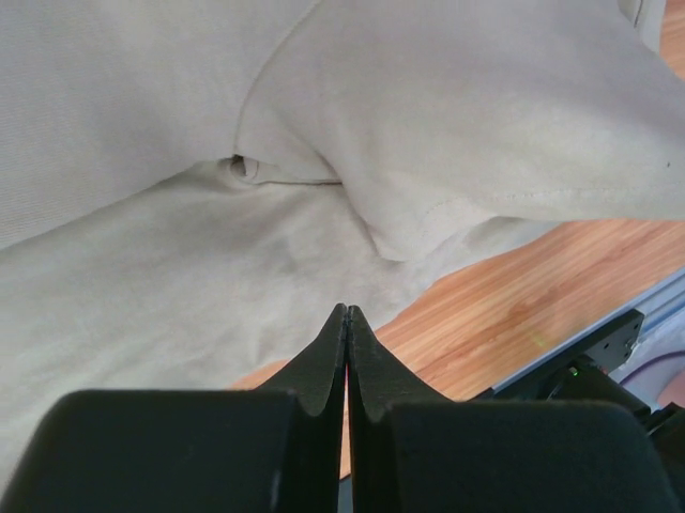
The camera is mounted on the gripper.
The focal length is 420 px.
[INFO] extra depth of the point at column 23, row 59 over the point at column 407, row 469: 7.5 cm.
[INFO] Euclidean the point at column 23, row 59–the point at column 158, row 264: 7.6 cm.
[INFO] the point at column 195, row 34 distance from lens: 12.0 cm.
